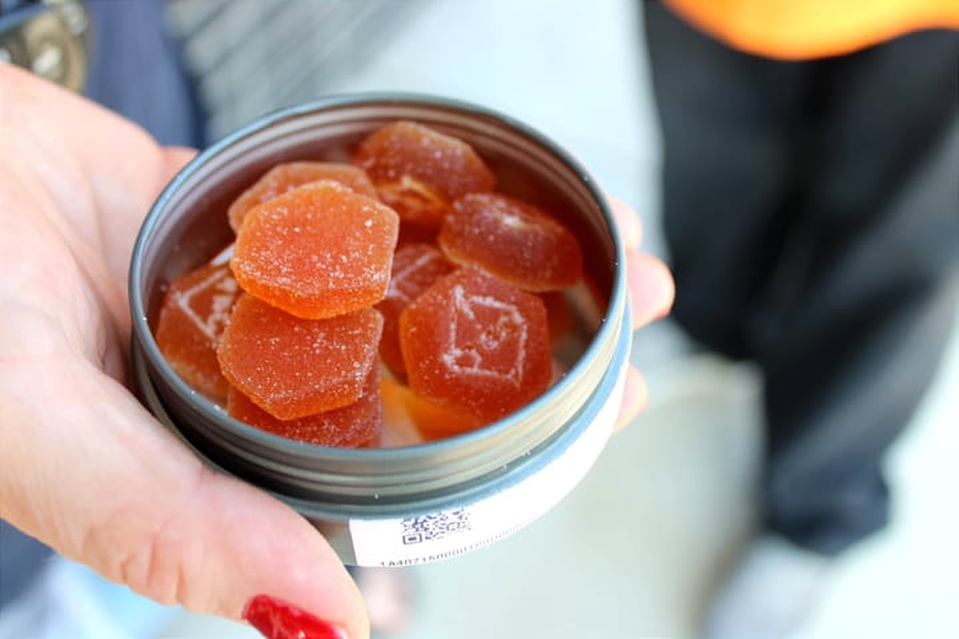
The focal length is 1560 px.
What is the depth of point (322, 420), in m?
0.209
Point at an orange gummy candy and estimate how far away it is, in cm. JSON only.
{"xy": [316, 250], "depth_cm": 21.6}
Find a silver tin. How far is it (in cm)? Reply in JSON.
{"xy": [421, 474], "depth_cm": 19.7}
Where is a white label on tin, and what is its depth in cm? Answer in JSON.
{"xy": [488, 509], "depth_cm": 20.6}
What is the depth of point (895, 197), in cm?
30.8
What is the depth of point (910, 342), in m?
0.323
